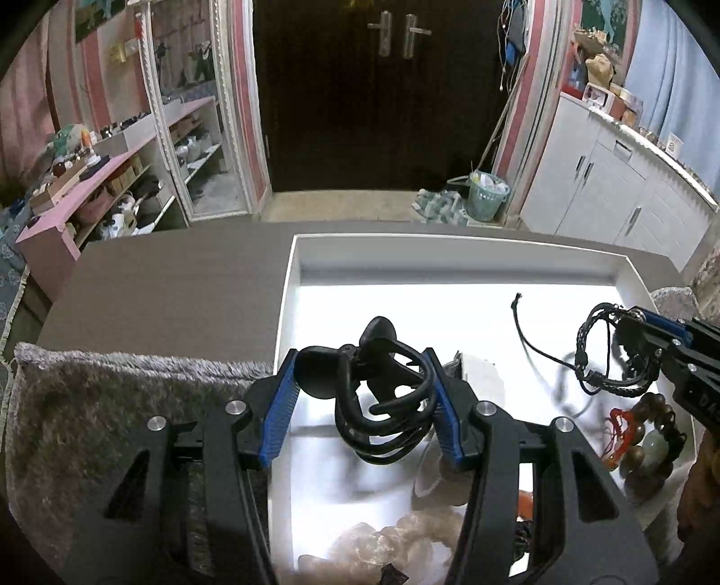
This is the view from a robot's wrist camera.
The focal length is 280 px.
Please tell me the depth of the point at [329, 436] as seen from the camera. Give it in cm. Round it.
13 cm.
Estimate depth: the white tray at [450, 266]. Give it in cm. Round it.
19 cm.
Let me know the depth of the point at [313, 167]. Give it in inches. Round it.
62 in.
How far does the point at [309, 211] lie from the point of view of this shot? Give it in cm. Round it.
156 cm.
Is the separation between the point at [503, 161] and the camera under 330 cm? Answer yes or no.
Yes.
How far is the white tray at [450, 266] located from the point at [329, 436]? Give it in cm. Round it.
14 cm.
